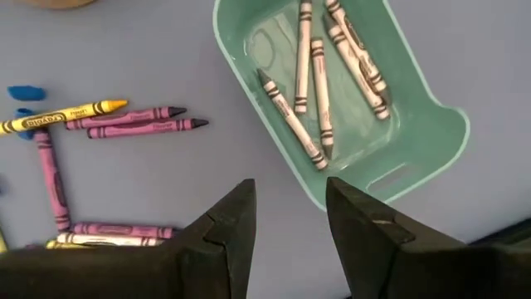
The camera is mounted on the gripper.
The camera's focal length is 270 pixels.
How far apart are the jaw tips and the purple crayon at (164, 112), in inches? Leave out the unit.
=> 5.3
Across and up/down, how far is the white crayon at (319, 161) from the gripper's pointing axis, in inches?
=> right 1.2, then down 1.1
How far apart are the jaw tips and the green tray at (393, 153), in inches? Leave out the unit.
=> 5.0
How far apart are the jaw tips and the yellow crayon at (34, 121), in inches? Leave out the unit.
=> 8.1
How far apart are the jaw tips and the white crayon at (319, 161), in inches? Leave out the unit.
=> 4.2
